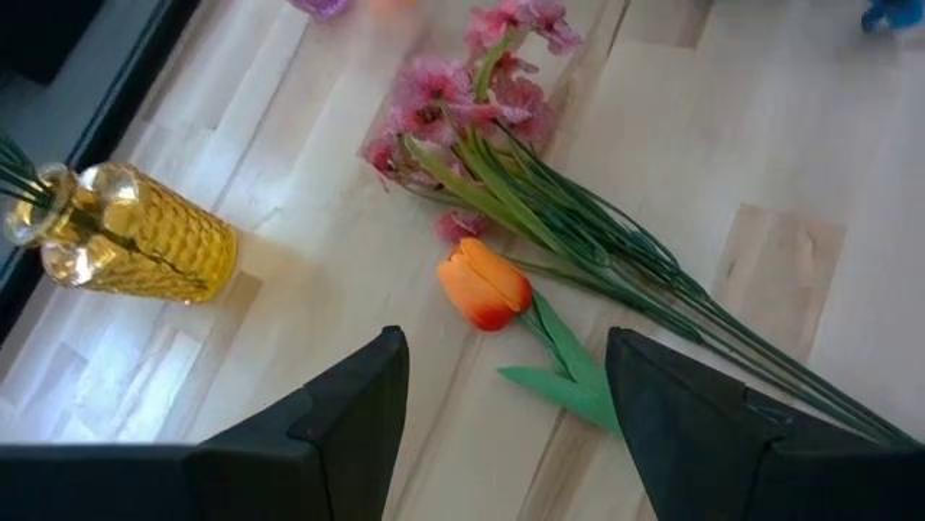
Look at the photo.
**Suppose the photo is turned upside down. Does the pink spray @ (477, 102) end up nearer the bottom than the orange tulip @ (484, 285)?**
yes

**Looking from the bottom of the picture upward, is the orange tulip @ (484, 285) seen later than the pink spray @ (477, 102)?**
no

